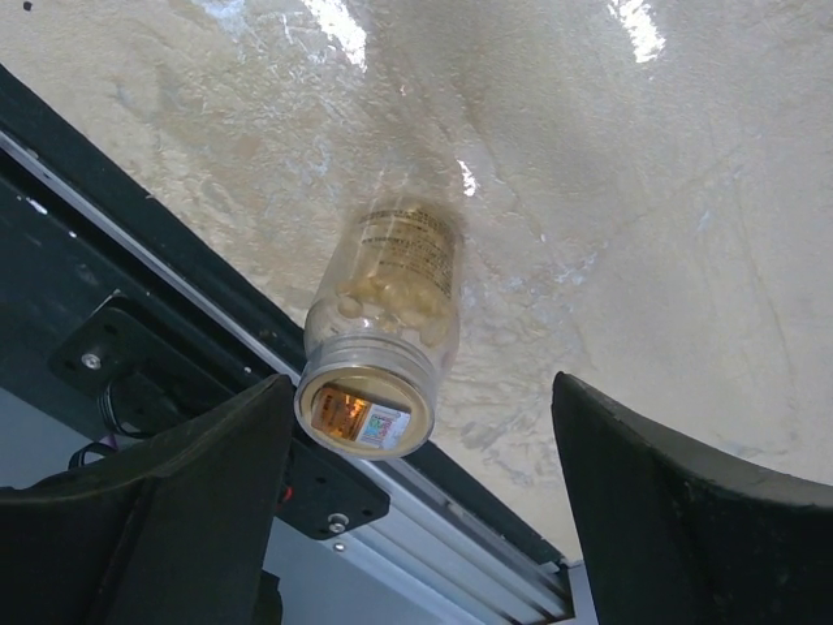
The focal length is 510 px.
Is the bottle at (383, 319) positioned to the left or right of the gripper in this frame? That's left.
